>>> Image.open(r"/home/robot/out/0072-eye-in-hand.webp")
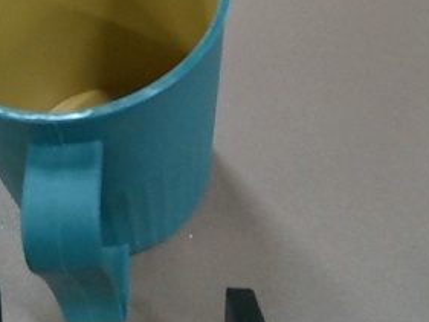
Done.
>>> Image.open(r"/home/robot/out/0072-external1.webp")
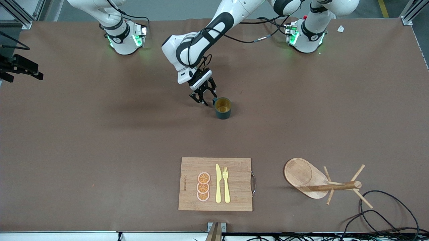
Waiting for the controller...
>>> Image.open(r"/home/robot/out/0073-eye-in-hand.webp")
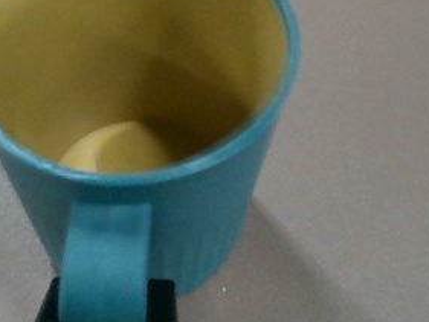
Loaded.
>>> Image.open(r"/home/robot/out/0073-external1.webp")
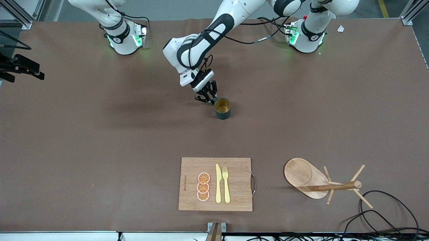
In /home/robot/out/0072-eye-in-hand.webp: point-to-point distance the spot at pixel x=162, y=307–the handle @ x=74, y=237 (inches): 3.3
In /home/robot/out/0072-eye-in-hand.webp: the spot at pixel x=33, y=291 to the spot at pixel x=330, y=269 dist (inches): 4.1
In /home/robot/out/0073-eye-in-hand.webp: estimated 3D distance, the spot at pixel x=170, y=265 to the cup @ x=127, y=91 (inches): 2.9
